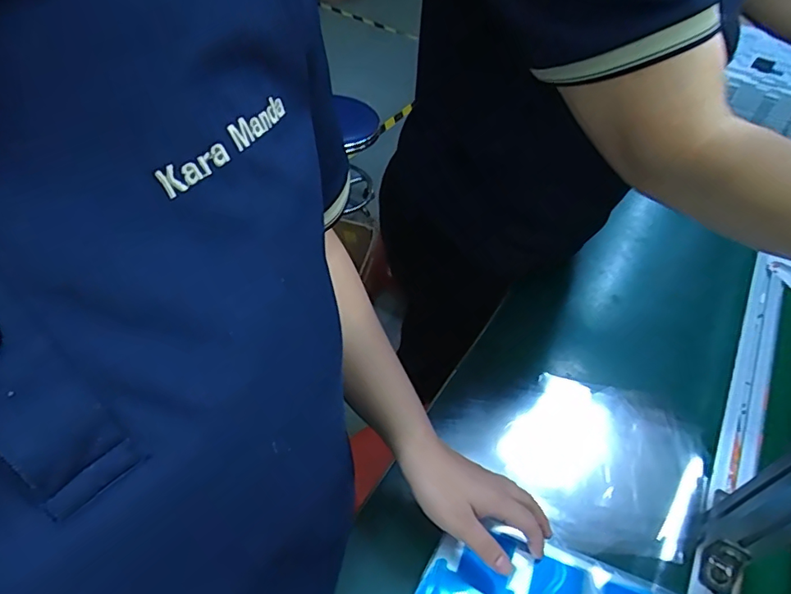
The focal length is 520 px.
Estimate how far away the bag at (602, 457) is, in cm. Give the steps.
Endpoints: (496, 456), (706, 454)
Actual size ≈ 23.4 cm
Apparent size = √((706 − 496)² + (456 − 454)²) = 210 px
Depth = focal length × actual size ÷ apparent size = 520 × 23.4 ÷ 210 = 57.9 cm
